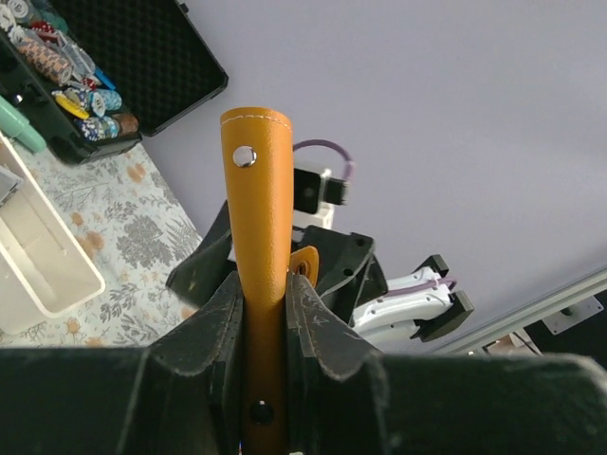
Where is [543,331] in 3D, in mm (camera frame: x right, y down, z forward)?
(546, 237, 960)

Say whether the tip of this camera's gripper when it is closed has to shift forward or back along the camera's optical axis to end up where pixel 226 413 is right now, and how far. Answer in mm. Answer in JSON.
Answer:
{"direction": "back", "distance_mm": 79}

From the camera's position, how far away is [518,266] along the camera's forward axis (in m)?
0.852

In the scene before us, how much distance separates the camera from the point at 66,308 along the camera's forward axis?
374mm

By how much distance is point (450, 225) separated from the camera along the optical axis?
0.853 metres

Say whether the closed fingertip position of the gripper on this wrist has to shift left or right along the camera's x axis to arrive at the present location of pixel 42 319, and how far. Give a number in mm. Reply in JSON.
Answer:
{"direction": "left", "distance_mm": 226}

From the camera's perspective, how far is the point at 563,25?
0.762 m

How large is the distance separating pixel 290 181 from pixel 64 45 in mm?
710

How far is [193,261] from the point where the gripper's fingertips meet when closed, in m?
0.155

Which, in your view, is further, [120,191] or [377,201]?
[377,201]

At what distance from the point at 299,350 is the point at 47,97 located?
24.95 inches

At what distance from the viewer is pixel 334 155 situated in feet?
2.796

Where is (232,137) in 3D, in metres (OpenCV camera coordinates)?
(-0.021, -0.027, 0.120)

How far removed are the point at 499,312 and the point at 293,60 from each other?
2.207 ft

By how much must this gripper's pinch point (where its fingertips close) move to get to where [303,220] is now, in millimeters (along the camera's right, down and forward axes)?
(13, -27, 225)

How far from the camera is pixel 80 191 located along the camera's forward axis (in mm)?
593

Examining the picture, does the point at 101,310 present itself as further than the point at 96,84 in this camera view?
No

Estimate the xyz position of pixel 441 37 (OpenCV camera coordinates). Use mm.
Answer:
(260, -360, 791)

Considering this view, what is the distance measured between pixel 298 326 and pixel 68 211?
560 mm

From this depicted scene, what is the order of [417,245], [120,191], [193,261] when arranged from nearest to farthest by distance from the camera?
1. [193,261]
2. [120,191]
3. [417,245]

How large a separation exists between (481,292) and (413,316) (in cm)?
39.5

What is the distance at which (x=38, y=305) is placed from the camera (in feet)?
1.140

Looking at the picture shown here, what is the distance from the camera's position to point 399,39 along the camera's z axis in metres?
0.800

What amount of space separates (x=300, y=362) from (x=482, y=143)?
2.756ft

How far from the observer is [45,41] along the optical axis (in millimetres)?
615

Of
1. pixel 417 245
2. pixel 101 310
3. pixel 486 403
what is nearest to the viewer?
pixel 486 403
